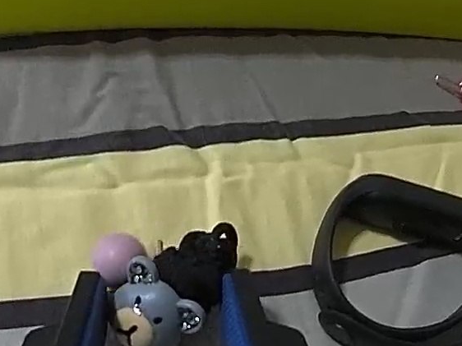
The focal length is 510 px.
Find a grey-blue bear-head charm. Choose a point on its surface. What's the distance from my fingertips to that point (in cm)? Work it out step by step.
Where the fingertips would meet: pixel (160, 286), depth ~ 13.1 cm
Grey-blue bear-head charm: pixel (152, 318), depth ~ 10.8 cm
Forward = object depth - fingertip depth = 10.8 - 13.1 = -2.3 cm
Right of the fingertips ~ -0.2 cm
Down from the fingertips ~ 0.1 cm
Total distance = sqrt(forward**2 + right**2 + down**2) = sqrt((-2.3)**2 + (-0.2)**2 + 0.1**2) = 2.3 cm
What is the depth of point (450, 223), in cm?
13.8
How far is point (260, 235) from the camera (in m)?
0.14
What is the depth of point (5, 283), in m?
0.13
